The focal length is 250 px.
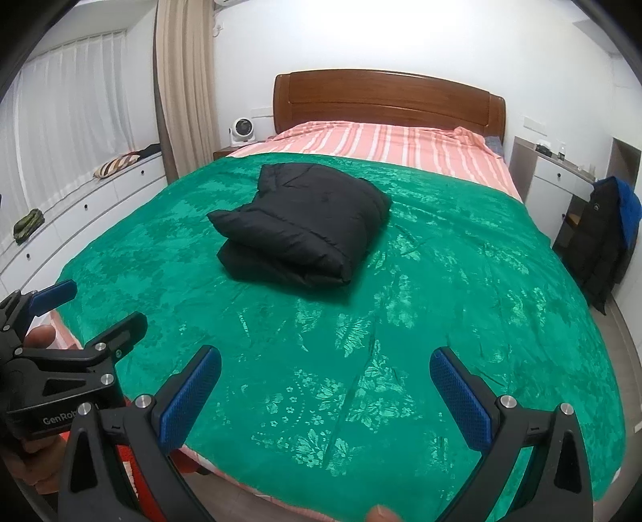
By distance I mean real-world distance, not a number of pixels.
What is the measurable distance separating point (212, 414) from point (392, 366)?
253mm

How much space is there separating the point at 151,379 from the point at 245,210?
0.330 meters

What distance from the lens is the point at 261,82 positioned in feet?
5.637

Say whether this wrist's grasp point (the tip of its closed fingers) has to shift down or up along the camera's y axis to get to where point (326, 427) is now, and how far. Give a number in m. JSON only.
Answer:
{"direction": "down", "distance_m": 0.143}

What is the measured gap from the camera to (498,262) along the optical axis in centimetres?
51.3

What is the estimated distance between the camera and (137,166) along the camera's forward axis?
1.607m

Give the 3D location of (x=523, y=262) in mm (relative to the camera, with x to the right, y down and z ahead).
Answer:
(524, -38, 501)

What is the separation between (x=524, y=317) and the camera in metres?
0.378

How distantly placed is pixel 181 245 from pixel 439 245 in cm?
66.0

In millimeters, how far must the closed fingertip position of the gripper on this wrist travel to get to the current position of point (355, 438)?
196

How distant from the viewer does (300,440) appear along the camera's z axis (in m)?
0.245

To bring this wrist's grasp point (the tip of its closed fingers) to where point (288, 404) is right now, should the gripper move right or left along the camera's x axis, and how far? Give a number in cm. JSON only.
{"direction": "left", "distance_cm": 4.8}

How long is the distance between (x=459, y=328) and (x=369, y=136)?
1449 millimetres

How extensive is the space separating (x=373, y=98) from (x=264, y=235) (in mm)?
1747

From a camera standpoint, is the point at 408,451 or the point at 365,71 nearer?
the point at 408,451

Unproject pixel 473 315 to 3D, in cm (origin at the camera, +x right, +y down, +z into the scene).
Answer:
(26.8, 7.0, 38.8)

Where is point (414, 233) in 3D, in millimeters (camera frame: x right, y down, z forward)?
(228, -111, 604)

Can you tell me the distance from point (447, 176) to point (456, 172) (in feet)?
0.539

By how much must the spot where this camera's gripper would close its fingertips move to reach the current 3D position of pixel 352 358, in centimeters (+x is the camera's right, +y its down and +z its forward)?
(3.6, 7.8, 20.5)

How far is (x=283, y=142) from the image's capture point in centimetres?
154.2

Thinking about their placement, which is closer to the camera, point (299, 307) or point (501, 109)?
point (299, 307)

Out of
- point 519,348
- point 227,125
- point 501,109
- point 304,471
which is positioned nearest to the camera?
point 304,471

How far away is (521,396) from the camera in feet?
0.850

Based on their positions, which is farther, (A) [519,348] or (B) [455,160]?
(B) [455,160]

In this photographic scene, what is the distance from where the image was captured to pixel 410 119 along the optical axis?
1484mm

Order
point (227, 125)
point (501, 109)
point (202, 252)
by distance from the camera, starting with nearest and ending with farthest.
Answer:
point (202, 252) < point (501, 109) < point (227, 125)

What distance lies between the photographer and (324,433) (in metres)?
0.252
